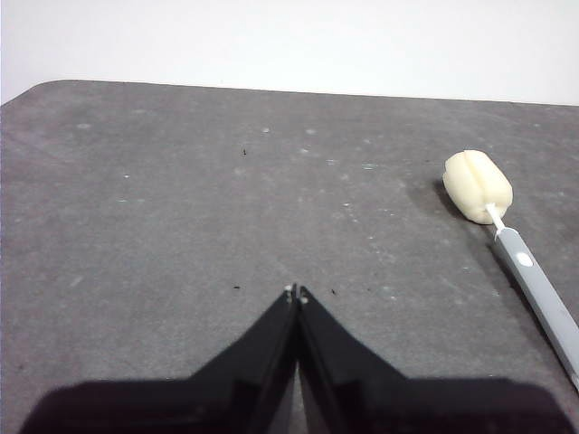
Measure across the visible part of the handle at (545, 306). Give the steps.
True size ≈ 2.1 cm
Edge pixels: (535, 312), (560, 298)
Size in pixels = √((560 − 535)² + (312 − 298)²) = 29 px
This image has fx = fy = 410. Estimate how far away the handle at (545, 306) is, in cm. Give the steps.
Distance from the camera = focal length × true size / size in pixels = 410 × 2.1 / 29 = 29.7 cm
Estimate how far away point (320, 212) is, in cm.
40.4
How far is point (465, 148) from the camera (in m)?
0.578
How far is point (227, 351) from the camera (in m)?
0.090
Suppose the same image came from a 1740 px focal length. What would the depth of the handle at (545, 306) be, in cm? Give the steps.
Distance from the camera = focal length × true size / size in pixels = 1740 × 2.1 / 29 = 126.0 cm
